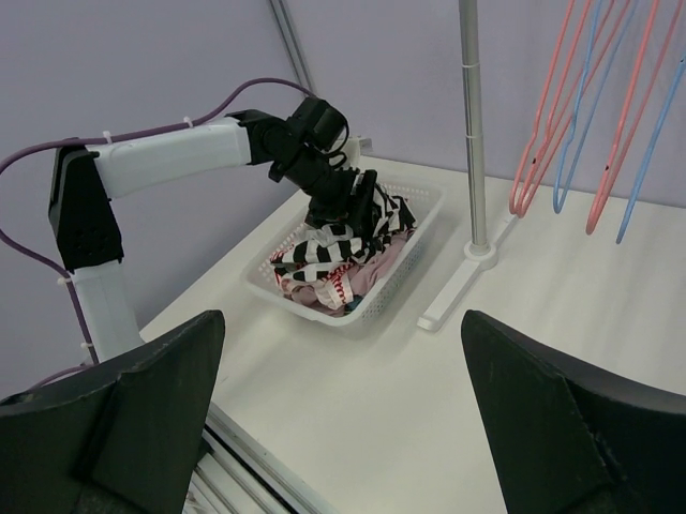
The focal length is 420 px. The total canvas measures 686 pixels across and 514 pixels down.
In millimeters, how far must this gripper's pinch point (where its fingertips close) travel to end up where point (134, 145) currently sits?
394

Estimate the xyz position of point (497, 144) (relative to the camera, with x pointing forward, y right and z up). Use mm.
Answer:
(848, 306, 239)

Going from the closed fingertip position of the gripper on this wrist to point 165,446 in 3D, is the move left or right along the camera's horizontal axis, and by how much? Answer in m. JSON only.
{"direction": "left", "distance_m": 0.042}

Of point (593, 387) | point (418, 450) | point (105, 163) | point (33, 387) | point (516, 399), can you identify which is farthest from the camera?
point (33, 387)

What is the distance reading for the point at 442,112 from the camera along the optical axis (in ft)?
2.889

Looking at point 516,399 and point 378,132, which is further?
point 378,132

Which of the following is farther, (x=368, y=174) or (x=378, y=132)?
(x=378, y=132)

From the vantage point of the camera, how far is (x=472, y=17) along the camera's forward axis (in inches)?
18.46

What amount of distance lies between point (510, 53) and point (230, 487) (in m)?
0.812

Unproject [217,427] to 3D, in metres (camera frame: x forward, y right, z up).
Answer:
(0.662, -0.206, -0.264)

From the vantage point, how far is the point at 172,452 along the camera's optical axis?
0.338 feet

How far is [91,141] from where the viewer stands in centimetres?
44.9

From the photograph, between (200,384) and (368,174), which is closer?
(200,384)

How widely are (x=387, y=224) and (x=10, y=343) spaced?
71.1 cm

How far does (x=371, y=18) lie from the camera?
32.57 inches

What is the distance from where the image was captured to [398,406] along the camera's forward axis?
1.968 feet

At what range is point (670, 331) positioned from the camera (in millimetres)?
561

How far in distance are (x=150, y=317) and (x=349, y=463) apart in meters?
0.602

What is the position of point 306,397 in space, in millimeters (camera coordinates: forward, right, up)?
(654, -64, -213)

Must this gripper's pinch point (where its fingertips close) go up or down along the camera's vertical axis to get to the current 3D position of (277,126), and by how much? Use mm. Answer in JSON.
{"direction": "up", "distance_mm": 188}

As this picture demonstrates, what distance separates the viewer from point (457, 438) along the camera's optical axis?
0.543 m

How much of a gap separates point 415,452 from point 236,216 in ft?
2.326

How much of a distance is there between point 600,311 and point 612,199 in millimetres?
266

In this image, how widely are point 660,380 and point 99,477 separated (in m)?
0.638

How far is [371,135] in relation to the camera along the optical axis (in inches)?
41.94

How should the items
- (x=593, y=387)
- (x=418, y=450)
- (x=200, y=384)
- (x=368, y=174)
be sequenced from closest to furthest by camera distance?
(x=593, y=387)
(x=200, y=384)
(x=418, y=450)
(x=368, y=174)

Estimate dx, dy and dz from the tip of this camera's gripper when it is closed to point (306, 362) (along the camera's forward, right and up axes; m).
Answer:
(0.552, -0.067, -0.149)
